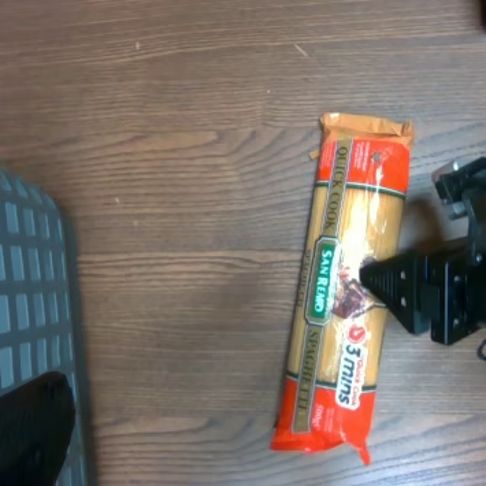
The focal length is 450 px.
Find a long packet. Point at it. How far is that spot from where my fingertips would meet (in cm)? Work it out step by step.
Where the fingertips would meet: pixel (296, 398), depth ≈ 9.5 cm
Long packet: pixel (362, 180), depth ≈ 40.8 cm
Ahead = object depth - fingertip depth = 40.8 - 9.5 = 31.3 cm
Right of the fingertips ≈ 5.7 cm
Down from the fingertips ≈ -9.0 cm
Total distance = √(ahead² + right² + down²) = √(31.3² + 5.7² + (-9.0)²) = 33.1 cm
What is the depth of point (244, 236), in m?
0.445
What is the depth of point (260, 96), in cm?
45.6
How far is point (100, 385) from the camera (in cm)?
44.3
